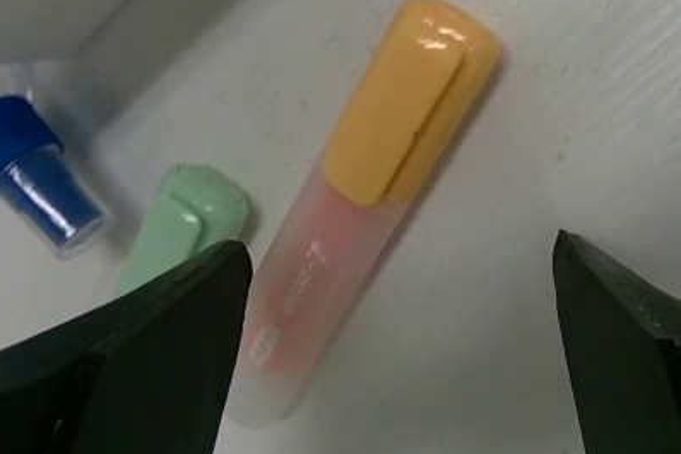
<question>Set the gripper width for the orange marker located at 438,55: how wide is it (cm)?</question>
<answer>2.3 centimeters</answer>
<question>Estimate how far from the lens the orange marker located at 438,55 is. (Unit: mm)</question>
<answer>140 millimeters</answer>
